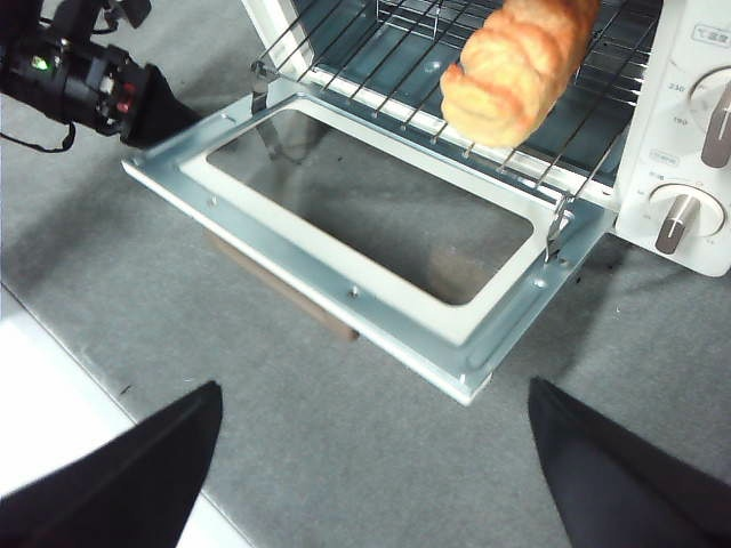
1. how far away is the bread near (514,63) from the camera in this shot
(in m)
Around 0.275 m.
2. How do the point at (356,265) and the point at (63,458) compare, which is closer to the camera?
Pretty sure it's the point at (356,265).
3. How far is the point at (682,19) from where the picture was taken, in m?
0.193 m from the camera.
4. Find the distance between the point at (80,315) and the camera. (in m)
That's 0.435 m.
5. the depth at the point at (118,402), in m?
Roughly 0.389 m.
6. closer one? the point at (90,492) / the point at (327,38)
The closer one is the point at (90,492).
